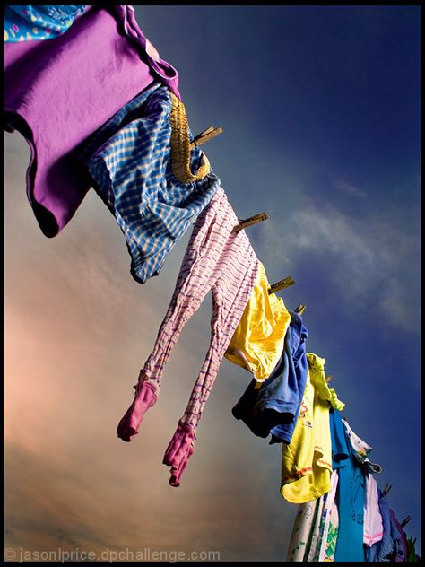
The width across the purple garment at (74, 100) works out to 0.31 m.
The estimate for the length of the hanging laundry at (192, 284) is 0.54 m.
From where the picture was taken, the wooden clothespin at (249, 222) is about 1.46 m away.
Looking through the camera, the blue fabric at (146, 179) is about 1.14 m away.
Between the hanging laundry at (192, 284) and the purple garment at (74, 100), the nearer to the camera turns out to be the purple garment.
